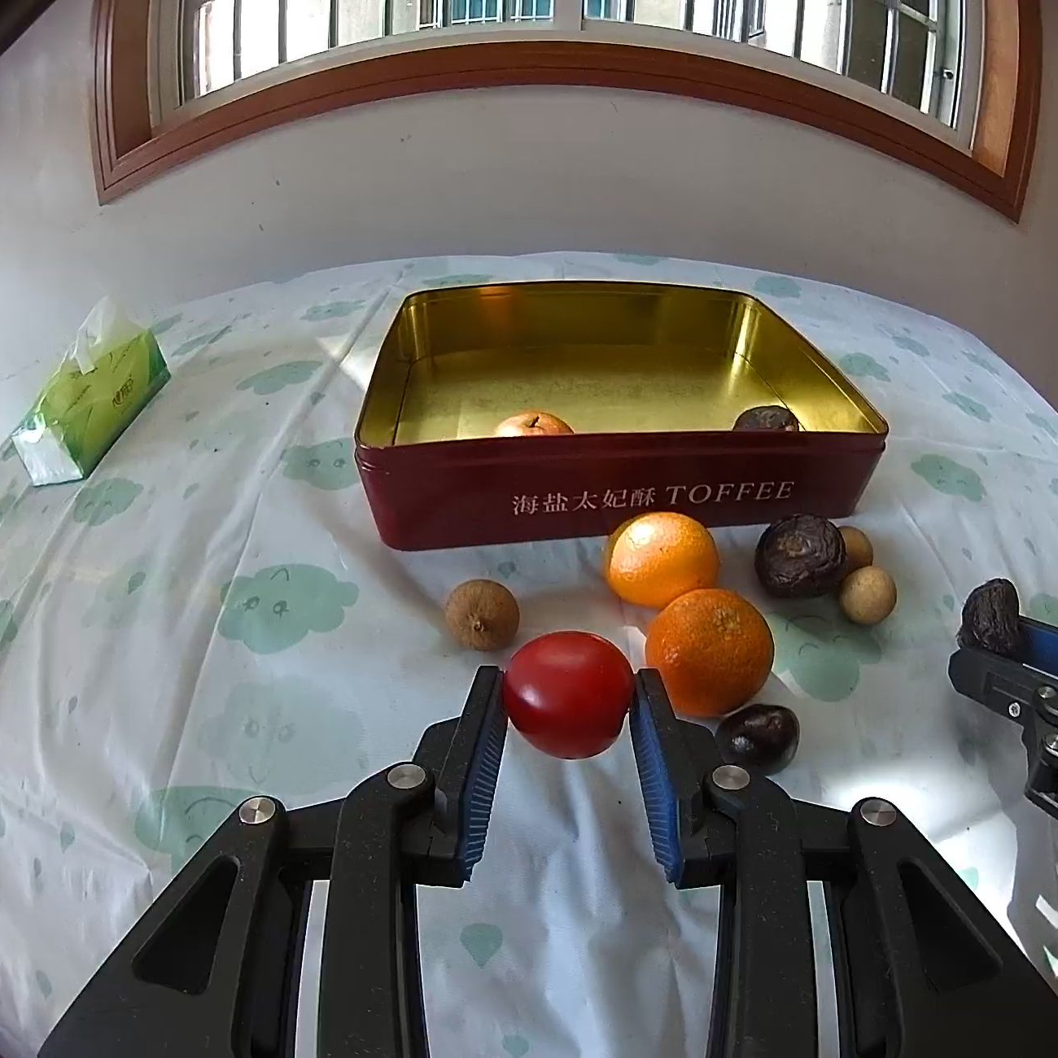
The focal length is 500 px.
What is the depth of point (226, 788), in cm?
12.8
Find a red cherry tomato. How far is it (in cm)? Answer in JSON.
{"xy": [570, 684], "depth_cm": 10.6}
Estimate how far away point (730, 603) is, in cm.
15.3
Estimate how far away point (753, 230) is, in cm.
56.5
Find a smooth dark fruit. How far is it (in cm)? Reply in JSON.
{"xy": [759, 736], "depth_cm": 13.3}
